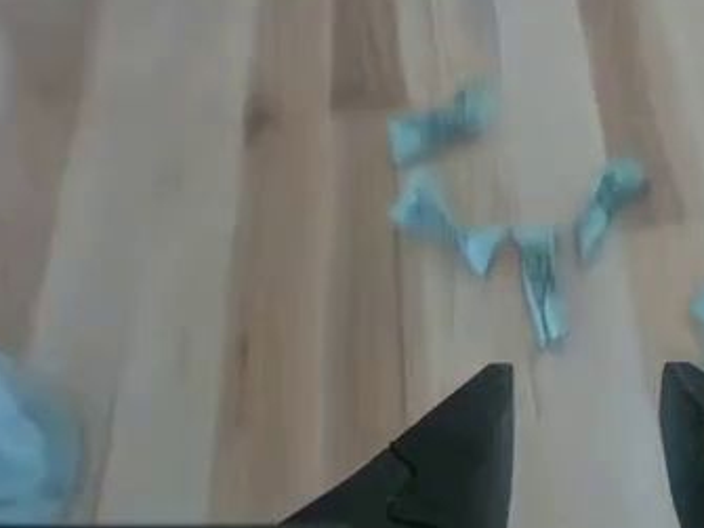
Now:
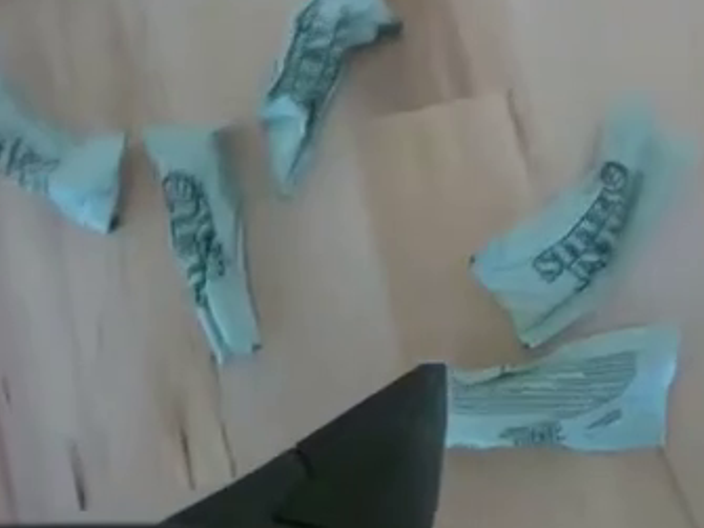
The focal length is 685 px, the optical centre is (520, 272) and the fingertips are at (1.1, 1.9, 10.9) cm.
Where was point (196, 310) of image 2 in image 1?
[537, 310]
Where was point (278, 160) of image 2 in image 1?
[586, 241]
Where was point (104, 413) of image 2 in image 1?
[462, 367]
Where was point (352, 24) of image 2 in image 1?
[627, 184]
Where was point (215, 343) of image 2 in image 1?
[541, 332]
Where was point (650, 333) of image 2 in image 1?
out of view
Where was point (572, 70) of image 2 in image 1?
out of view
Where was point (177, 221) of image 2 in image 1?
[531, 266]
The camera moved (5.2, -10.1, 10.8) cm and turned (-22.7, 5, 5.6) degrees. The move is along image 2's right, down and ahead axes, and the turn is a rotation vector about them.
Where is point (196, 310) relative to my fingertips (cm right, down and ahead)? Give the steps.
Same point in image 1: (537, 310)
Lens distortion: small
Corrected for the turn = (537, 310) rotated by (22.7, -5, -5.6) degrees = (466, 30)
Shift in y = 30 - 310 = -280 px
Pixels from centre = 30 - 272 = -242 px
Depth = (focal length * move down - pixels from centre * move ahead) / shift = (685 * (-10.1) - (-242) * 10.8) / (-280) = (-6918.5 - (-2613.6)) / (-280) = -4304.9 / (-280) = 15.4 cm
Right of the camera = (x - centre x) * depth / focal length = (196 - 520) * 15.4 / 685 = -7.3 cm
Down from the camera = (y - centre y) * depth / focal length = (310 - 272) * 15.4 / 685 = 0.9 cm
From the fingertips = (right, down, depth) - fingertips = (-7.3, 0.9, 15.4) - (1.1, 1.9, 10.9) = (-8.4, -1.0, 4.5) cm
Between the fingers? no
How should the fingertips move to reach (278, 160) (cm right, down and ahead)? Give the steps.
Same point in image 1: (586, 241)
Lens distortion: small
Corrected for the turn = (586, 241) rotated by (22.7, -5, -5.6) degrees = (511, -55)
Shift in x = 511 - 278 = 233 px
Pixels from centre = 511 - 520 = -9 px
Depth = (focal length * move right - pixels from centre * move ahead) / shift = (685 * 5.2 - (-9) * 10.8) / 233 = (3562 - (-97.2)) / 233 = 3659.2 / 233 = 15.7 cm
Right of the camera = (x - centre x) * depth / focal length = (278 - 520) * 15.7 / 685 = -5.5 cm
Down from the camera = (y - centre y) * depth / focal length = (160 - 272) * 15.7 / 685 = -2.6 cm
From the fingertips = (right, down, depth) - fingertips = (-5.5, -2.6, 15.7) - (1.1, 1.9, 10.9) = (-6.6, -4.5, 4.8) cm
Between the fingers? no
